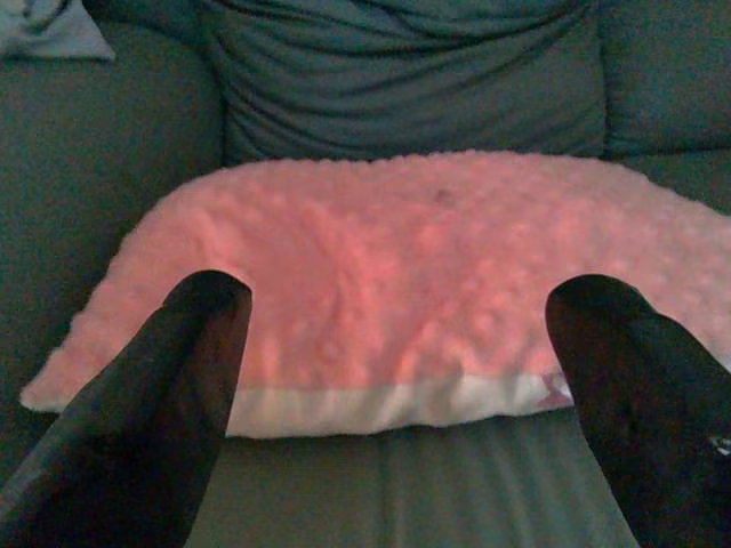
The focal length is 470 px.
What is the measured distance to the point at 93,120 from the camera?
1.132 feet

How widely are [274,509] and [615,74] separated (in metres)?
0.65

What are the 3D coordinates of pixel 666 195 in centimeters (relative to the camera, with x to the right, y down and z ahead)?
(21.4, -5.6, 33.2)

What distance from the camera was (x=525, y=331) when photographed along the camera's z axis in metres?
0.23

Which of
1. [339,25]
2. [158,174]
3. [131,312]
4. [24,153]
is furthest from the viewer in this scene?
[339,25]

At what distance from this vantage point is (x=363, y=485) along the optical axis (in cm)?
23.0

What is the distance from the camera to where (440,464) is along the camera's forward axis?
0.787ft

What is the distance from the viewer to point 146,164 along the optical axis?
364mm

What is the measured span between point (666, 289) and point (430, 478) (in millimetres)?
163

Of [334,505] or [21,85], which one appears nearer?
[334,505]

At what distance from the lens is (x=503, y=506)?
0.740 feet

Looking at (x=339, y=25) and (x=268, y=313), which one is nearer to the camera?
(x=268, y=313)

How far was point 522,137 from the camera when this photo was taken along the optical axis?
580 mm

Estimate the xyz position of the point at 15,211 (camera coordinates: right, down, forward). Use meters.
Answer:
(-0.190, -0.033, 0.247)

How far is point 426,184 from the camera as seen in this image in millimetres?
308

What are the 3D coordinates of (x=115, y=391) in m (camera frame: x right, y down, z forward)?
(-0.034, 0.016, 0.062)

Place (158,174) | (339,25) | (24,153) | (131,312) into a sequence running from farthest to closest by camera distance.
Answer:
1. (339,25)
2. (158,174)
3. (24,153)
4. (131,312)

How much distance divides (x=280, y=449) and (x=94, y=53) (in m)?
0.40

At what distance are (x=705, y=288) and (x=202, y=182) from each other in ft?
0.97

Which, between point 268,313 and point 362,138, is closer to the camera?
point 268,313

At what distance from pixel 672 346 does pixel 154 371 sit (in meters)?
0.08

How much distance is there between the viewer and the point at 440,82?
539 millimetres

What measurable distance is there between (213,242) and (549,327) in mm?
186
